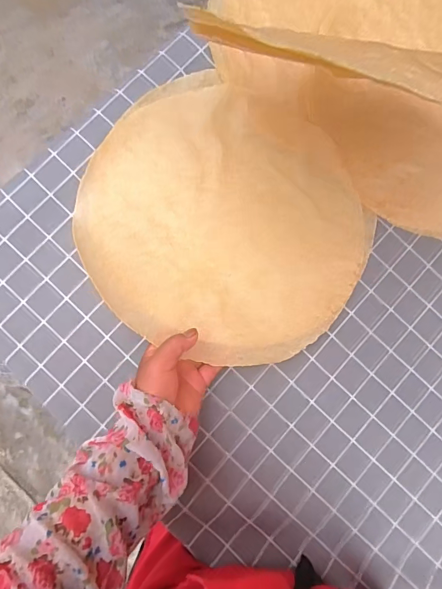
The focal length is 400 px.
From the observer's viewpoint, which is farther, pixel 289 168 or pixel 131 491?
pixel 289 168

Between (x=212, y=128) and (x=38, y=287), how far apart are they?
0.300 meters

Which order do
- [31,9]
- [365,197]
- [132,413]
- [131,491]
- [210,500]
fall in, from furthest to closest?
[31,9] → [365,197] → [210,500] → [132,413] → [131,491]

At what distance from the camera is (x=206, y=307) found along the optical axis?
47.5 centimetres

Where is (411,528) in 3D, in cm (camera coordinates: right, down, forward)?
(23.3, 28.5, 48.4)

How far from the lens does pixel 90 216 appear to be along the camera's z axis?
48.8 cm

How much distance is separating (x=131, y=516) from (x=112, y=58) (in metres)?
1.363

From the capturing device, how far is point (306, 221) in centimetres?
51.6

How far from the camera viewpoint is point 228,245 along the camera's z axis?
0.506 meters

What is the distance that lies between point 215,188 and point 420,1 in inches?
15.58

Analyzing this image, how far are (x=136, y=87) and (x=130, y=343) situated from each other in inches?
13.12

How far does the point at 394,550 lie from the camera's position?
0.478 metres

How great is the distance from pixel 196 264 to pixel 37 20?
1259 mm

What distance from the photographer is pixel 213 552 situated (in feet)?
1.538

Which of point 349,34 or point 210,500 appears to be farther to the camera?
point 349,34

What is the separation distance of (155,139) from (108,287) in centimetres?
20.8

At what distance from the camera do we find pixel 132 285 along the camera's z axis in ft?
1.516

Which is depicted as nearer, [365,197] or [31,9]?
[365,197]

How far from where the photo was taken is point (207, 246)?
0.502 meters

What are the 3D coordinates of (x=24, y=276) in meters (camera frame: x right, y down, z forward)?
(-0.243, -0.022, 0.488)

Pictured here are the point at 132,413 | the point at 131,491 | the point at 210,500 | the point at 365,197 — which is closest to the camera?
the point at 131,491

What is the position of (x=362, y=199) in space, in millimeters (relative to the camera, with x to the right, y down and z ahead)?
(189, -126, 527)

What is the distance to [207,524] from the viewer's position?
0.470 metres
